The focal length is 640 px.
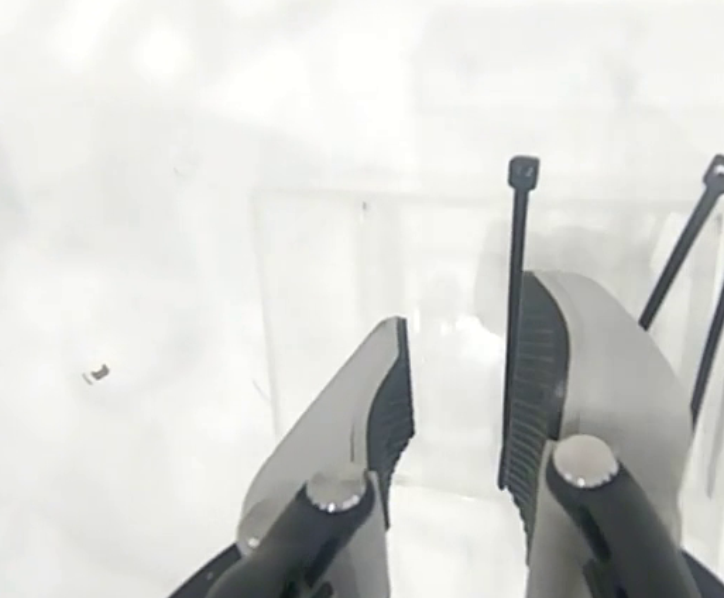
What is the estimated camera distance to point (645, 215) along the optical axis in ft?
0.437

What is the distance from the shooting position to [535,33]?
5.31 inches

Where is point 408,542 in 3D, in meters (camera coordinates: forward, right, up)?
(0.184, 0.015, -0.073)

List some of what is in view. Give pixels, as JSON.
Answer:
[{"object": "clear holder", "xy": [329, 284]}]

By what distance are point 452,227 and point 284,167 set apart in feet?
0.159

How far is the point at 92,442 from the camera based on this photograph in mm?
233

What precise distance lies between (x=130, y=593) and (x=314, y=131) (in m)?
0.189

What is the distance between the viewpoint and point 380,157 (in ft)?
0.519

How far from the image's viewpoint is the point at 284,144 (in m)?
0.169

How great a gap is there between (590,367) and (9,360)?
0.216m

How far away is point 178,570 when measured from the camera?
0.232 m

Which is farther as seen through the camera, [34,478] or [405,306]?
[34,478]

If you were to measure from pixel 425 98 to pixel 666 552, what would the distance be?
0.114 m

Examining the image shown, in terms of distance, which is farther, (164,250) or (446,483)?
(164,250)

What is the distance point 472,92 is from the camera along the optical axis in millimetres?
144

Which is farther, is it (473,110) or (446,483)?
(446,483)

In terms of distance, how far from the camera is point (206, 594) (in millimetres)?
78

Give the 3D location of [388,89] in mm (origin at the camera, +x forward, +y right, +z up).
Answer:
(153, 8, 50)
